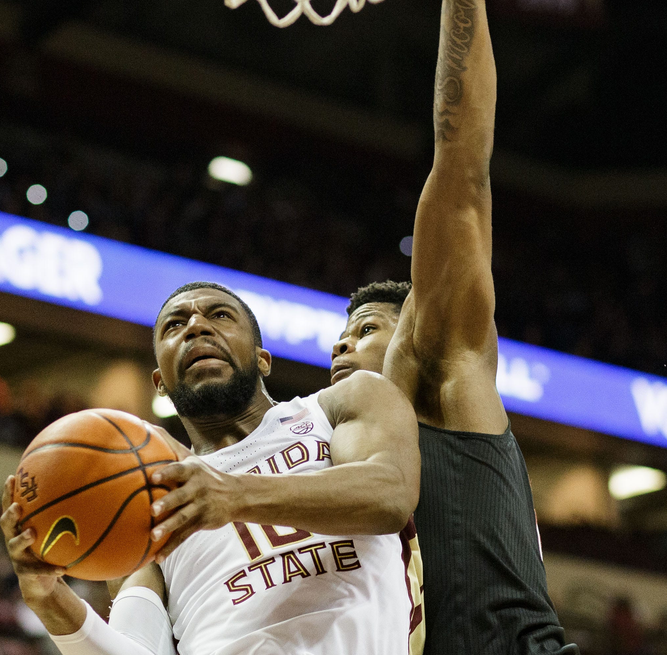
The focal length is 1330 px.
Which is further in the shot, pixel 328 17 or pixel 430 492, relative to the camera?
pixel 328 17

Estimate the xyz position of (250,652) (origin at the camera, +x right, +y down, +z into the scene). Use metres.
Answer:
(-0.16, 0.63, 2.55)

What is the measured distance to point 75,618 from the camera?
8.23 feet

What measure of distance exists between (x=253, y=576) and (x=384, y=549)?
0.28 meters

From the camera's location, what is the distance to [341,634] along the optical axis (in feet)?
8.43

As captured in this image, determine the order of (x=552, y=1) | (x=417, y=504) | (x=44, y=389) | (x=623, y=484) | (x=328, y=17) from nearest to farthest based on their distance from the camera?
(x=417, y=504), (x=328, y=17), (x=552, y=1), (x=44, y=389), (x=623, y=484)

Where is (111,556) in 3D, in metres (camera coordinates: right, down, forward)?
(-0.37, 0.39, 2.23)

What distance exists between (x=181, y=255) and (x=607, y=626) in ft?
21.5

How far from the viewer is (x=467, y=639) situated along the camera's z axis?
283 centimetres

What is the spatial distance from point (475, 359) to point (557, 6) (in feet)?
33.0

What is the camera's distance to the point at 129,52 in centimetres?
1943

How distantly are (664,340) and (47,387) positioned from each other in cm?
905

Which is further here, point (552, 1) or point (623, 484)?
point (623, 484)

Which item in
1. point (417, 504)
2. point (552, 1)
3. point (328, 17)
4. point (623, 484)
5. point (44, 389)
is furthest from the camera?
point (623, 484)

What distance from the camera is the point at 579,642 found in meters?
14.5

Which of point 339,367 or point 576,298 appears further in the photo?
point 576,298

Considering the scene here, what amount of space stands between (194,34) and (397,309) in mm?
17510

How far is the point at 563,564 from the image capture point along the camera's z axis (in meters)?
16.1

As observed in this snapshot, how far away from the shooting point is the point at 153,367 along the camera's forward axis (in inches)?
682

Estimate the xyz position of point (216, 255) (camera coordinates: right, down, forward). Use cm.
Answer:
(-133, -82, 1510)

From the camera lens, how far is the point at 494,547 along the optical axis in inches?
114

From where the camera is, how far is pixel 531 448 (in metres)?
20.4

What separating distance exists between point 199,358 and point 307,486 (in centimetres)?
63
